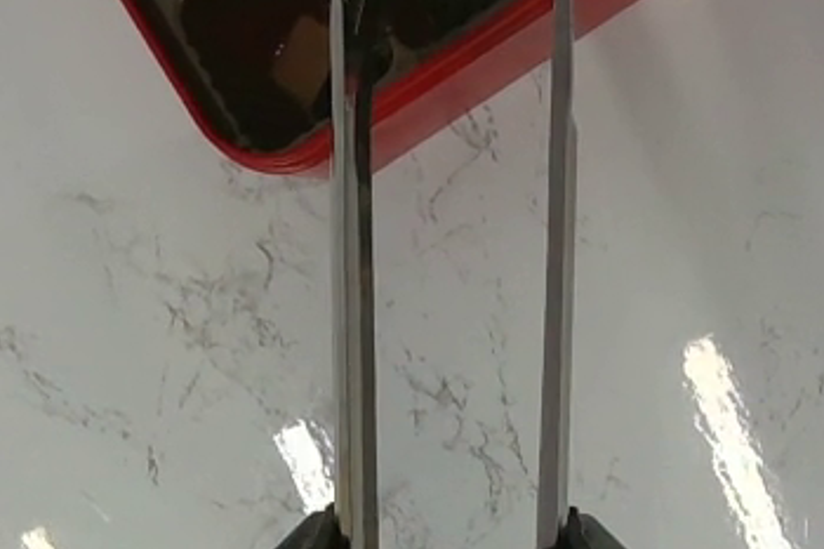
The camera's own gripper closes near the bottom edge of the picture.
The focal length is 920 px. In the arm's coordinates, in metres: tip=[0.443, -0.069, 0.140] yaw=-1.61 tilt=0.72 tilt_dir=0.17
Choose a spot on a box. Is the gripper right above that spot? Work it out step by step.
Box: at (514, 36)
Going straight down, the gripper lands at: (528, 405)
Error right in the picture ≈ 0.001 m
Error up in the picture ≈ 0.091 m
Picture right, in the arm's axes = (cos(yaw), sin(yaw)) = (cos(-1.61), sin(-1.61)) = (-0.039, -0.999)
Picture up, in the arm's axes = (-sin(yaw), cos(yaw)) = (0.999, -0.039)
Move = error right * picture right + error up * picture up = 0.001 * (-0.039, -0.999) + 0.091 * (0.999, -0.039) = (0.091, -0.005) m
Target = tip + move = (0.443, -0.069) + (0.091, -0.005) = (0.534, -0.074) m
Length of the move = sqrt(0.091^2 + (-0.005)^2) = 0.091 m
Lined up (within 0.02 m)? 0.091 >= 0.02, so no
